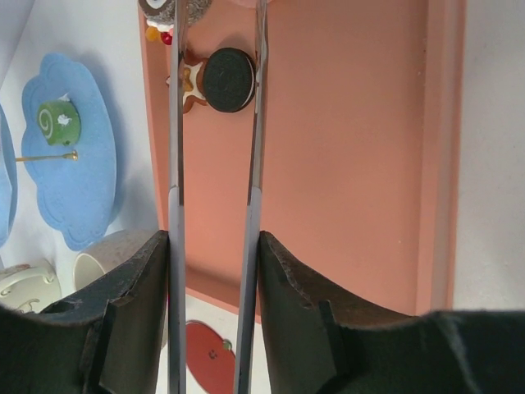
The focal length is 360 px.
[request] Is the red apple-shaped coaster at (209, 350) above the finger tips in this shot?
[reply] nope
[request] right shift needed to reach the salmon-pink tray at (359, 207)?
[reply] yep
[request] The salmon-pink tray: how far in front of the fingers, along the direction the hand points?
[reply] 57mm
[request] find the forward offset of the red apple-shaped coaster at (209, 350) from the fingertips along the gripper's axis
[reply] 27mm
